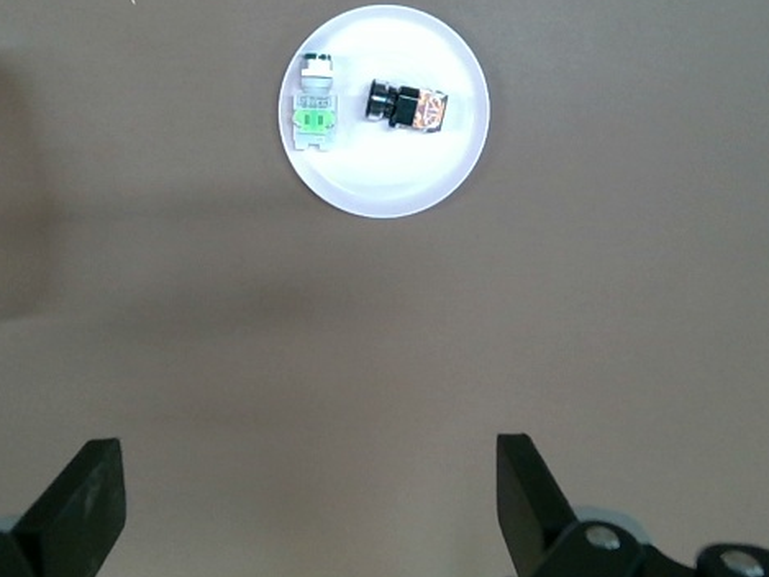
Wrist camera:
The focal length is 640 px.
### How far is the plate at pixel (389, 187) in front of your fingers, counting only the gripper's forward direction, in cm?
42.6 cm

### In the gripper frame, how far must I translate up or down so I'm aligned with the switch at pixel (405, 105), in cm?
11.1 cm up

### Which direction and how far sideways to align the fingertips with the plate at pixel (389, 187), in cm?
4.9 cm right

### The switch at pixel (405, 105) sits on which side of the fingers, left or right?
Right

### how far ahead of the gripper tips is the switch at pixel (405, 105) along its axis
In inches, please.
15.8 in

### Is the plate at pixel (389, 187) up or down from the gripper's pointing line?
Up

